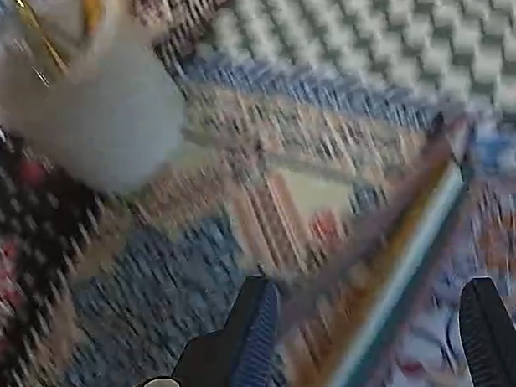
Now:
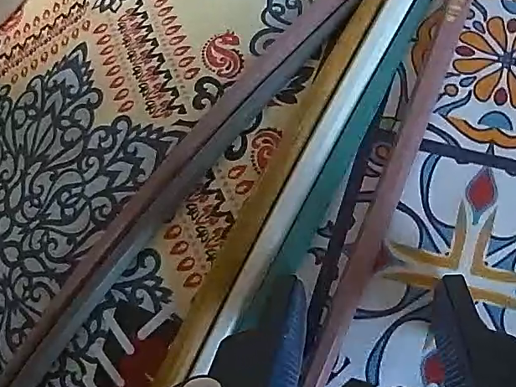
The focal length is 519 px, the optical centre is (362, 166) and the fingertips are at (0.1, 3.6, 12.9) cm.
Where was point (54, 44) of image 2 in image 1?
[201, 203]
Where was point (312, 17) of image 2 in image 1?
[386, 210]
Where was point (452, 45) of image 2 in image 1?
[476, 231]
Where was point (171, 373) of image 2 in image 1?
out of view
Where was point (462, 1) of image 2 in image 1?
[487, 197]
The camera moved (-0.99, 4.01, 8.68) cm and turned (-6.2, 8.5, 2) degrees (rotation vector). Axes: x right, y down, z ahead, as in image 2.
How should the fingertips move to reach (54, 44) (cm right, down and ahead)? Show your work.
Match in image 1: (201, 203)
Lens distortion: too large to triangulate
Depth by eye ~ 16.2 cm
Right of the camera ~ -11.3 cm
Down from the camera ~ -4.4 cm
From the fingertips = (right, down, depth) - fingertips = (-11.3, -4.4, 16.2) - (0.1, 3.6, 12.9) = (-11.4, -8.0, 3.3) cm
Between the fingers? no
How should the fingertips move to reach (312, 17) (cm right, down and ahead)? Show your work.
Match in image 1: (386, 210)
Lens distortion: small
Without the rotation = (386, 210) rotated by (6.2, -8.5, -2) degrees = (309, 154)
Shift in y = 154 - 17 = 137 px
Pixels from centre = 154 - 166 = -12 px
Depth = (focal length * move down - pixels from centre * move ahead) / shift = (519 * 4.01 - (-12) * 8.68) / 137 = (2081.19 - (-104.16)) / 137 = 2185.35 / 137 = 16.0 cm
Right of the camera ~ -1.6 cm
Down from the camera ~ -4.7 cm
From the fingertips = (right, down, depth) - fingertips = (-1.6, -4.7, 16.0) - (0.1, 3.6, 12.9) = (-1.7, -8.3, 3.1) cm
Between the fingers? no
